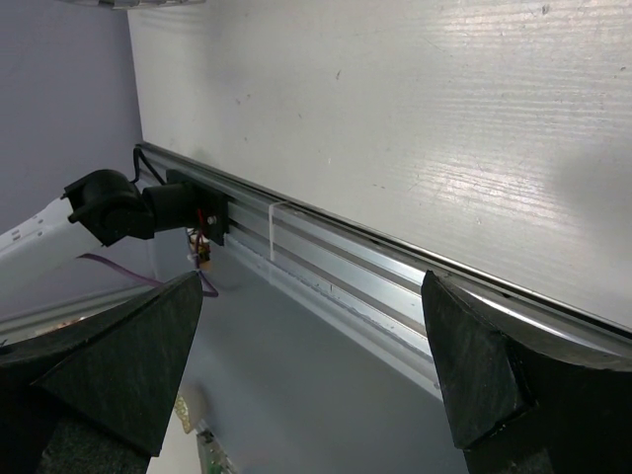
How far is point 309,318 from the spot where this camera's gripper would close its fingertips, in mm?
244

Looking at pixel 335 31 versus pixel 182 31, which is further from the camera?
pixel 182 31

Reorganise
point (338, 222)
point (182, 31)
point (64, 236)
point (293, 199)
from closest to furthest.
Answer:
point (338, 222) < point (293, 199) < point (64, 236) < point (182, 31)

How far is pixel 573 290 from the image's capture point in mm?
192

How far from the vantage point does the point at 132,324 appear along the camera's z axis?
0.10m

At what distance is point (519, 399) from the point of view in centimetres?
7.5

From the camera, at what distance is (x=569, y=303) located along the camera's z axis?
19.4 cm

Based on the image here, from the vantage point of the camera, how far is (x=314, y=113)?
32.1 cm

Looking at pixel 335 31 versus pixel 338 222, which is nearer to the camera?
pixel 335 31

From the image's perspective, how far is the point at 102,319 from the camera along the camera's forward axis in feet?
0.32

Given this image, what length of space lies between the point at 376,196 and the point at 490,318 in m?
0.19

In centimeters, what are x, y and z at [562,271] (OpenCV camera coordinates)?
(12.0, 1.8, 19.4)

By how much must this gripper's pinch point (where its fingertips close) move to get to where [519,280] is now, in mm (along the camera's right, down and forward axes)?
(113, 7, 63)

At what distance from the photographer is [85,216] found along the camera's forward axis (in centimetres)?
44.0

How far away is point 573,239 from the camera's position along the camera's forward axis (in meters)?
0.19

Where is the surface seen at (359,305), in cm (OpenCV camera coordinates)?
(3.0, 5.8, 32.1)

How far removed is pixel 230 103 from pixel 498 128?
1.030ft

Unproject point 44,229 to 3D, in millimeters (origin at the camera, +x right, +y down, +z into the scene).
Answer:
(-317, -6, 436)

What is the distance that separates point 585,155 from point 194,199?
0.46 metres

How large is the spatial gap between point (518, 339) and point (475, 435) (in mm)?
31

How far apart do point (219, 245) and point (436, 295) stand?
41.8 centimetres

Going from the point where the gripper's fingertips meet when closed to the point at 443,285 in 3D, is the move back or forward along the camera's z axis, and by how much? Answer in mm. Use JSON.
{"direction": "back", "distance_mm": 22}

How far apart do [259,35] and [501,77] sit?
24.7 centimetres

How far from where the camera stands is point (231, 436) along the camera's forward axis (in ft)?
2.15

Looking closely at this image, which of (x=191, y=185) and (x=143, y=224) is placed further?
(x=191, y=185)

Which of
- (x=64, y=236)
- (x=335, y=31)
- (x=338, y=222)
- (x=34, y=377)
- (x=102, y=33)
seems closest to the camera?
(x=34, y=377)

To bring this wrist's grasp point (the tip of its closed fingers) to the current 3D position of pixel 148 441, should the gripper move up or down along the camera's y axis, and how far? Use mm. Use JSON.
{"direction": "down", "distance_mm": 39}
